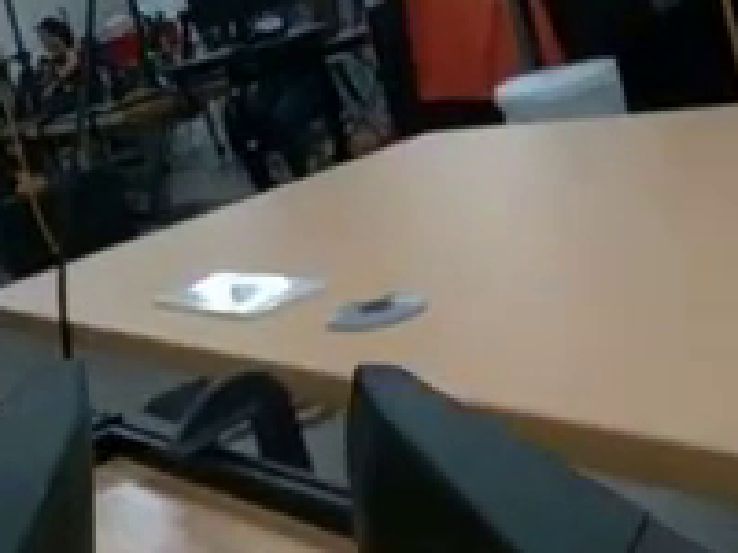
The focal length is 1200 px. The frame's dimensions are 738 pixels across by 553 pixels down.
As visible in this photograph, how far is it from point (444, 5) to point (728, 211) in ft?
13.19

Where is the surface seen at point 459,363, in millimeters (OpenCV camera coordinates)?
(49, 51, 749)

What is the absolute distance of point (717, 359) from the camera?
0.68 m

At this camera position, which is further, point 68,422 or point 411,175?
point 411,175

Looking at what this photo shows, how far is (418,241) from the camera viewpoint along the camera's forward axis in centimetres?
110.0

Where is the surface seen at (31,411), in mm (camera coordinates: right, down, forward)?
(-27, 11, 92)

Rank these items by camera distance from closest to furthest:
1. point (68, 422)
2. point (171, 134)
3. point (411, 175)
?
1. point (68, 422)
2. point (411, 175)
3. point (171, 134)

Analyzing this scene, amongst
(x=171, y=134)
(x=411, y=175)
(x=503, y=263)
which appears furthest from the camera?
(x=171, y=134)

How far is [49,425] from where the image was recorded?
8.8cm

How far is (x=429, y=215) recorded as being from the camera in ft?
3.92

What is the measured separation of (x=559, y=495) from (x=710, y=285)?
2.415ft

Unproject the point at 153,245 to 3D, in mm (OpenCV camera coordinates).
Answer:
(-252, -36, 1381)

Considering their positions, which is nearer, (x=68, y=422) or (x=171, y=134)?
(x=68, y=422)

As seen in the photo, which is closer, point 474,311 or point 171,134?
point 474,311

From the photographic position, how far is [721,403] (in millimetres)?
615

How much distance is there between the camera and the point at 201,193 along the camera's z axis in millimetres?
5191

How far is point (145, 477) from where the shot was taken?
2.552 feet

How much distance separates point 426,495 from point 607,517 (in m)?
0.01

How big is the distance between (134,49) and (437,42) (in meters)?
1.34

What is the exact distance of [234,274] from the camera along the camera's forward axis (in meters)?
1.13

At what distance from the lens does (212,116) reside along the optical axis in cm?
515.3

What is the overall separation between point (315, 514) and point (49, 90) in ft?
16.30

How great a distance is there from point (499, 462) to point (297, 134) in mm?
4939
